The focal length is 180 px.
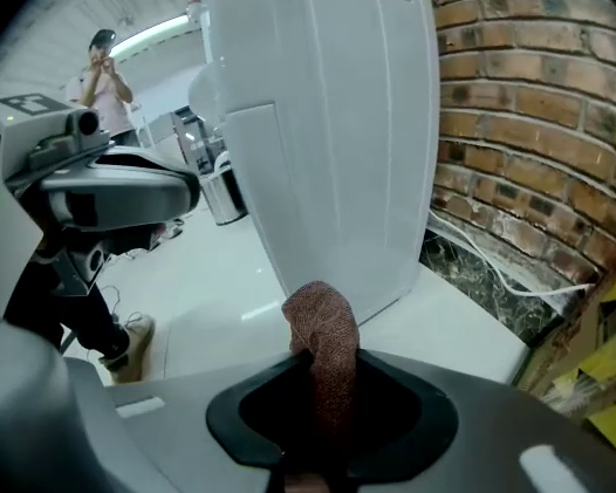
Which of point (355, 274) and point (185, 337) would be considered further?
point (185, 337)

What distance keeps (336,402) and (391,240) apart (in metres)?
0.26

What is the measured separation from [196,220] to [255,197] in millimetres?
1516

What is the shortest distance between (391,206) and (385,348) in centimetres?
28.3

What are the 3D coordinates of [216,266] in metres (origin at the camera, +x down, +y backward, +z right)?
(0.079, -0.719, -0.392)

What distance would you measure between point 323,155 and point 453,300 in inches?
17.46

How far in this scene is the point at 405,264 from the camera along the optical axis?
323 mm

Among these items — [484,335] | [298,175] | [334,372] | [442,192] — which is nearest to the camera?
[334,372]

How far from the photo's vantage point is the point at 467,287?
32.3 cm

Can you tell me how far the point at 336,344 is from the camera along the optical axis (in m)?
0.09

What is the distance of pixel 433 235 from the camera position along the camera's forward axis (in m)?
0.40

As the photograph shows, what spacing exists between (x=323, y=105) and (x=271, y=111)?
0.05 m

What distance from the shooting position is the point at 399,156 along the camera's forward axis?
0.20m

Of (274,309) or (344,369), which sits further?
(274,309)

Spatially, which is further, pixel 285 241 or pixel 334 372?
pixel 285 241

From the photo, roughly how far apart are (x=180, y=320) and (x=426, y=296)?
0.75 m

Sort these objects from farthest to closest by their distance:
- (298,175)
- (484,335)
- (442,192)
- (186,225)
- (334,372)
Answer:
1. (186,225)
2. (442,192)
3. (484,335)
4. (298,175)
5. (334,372)

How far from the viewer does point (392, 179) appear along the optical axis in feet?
0.71

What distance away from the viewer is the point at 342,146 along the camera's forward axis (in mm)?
172

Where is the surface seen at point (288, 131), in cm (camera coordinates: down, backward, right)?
(-10.4, -14.9, -2.0)

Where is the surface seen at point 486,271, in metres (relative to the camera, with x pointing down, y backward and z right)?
(0.045, -0.267, 0.385)

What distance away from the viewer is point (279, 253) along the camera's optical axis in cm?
20.7

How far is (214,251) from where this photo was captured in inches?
33.03
